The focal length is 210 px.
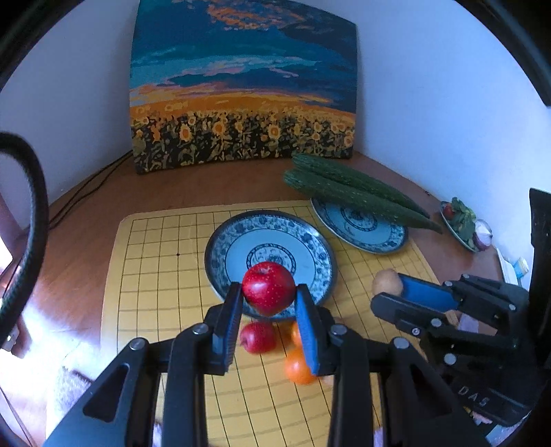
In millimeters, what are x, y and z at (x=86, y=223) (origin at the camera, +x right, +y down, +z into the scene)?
(-282, -17, 241)

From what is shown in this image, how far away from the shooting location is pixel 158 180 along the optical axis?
326mm

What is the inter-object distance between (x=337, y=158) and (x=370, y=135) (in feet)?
0.469

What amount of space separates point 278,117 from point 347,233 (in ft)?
0.870

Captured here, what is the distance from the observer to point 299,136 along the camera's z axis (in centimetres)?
40.7

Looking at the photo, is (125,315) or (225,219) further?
(225,219)

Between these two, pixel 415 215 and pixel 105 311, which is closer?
pixel 105 311

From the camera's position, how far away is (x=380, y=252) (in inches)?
9.89

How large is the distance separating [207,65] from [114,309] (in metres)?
0.398

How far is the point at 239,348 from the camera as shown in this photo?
17.3 centimetres

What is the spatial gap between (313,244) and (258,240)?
0.069m

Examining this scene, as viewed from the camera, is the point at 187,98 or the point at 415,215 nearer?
the point at 415,215

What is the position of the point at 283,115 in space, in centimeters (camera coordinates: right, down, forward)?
(3.4, -23.8, 37.3)

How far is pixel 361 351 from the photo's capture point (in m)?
0.062

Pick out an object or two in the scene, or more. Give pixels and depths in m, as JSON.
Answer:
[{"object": "sunflower painting", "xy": [240, 86], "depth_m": 0.316}, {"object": "empty blue-patterned plate", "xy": [238, 237], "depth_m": 0.254}, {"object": "red apple", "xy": [269, 288], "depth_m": 0.105}]

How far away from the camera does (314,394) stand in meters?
0.148

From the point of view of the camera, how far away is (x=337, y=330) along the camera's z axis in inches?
2.98

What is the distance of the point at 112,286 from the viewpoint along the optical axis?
187 mm
